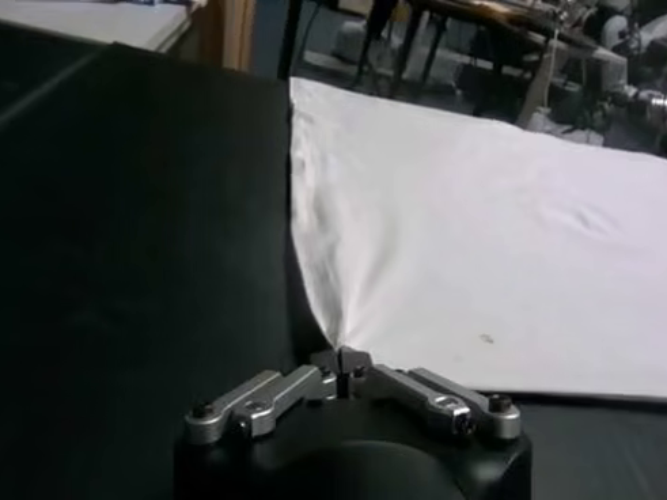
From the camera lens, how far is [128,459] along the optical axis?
0.176 metres

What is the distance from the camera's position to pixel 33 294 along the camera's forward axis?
0.727 ft

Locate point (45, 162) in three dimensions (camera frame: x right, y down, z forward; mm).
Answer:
(-204, -62, 308)

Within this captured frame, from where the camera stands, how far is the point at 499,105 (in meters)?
3.652

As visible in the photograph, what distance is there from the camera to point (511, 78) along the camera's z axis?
12.631 ft

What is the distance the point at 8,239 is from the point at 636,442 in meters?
0.363

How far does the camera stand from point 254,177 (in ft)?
1.181

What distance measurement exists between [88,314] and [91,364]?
3.1cm

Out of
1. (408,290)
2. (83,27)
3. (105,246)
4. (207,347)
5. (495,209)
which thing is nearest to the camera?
(207,347)

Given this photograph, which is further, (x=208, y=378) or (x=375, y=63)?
(x=375, y=63)

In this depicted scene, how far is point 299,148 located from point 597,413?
0.304 meters

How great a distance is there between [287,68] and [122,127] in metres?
1.100

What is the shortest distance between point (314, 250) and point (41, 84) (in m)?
0.309

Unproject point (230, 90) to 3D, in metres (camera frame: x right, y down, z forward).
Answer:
(-0.113, -0.174, 0.484)

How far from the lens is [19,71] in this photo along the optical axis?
406 millimetres

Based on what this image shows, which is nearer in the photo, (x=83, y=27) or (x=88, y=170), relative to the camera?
(x=88, y=170)

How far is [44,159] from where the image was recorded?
1.017 ft

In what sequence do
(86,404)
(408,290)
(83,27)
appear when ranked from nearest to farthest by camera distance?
1. (86,404)
2. (408,290)
3. (83,27)

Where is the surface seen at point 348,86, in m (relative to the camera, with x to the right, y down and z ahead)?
(0.105, -1.178, 3.226)

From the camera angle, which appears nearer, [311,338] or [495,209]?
[311,338]

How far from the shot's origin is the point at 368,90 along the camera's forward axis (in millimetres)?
3227

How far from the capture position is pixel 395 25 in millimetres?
3742

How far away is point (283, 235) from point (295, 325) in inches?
3.17
